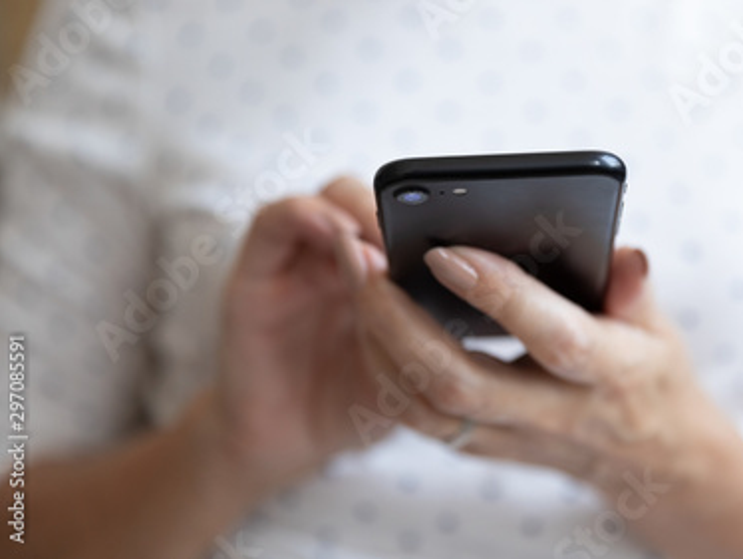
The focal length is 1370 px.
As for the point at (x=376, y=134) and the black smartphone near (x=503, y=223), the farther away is the point at (x=376, y=134).
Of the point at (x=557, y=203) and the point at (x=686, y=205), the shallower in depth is the point at (x=557, y=203).
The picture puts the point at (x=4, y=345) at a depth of 0.54 meters.
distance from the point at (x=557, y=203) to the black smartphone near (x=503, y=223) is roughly 0.02 meters
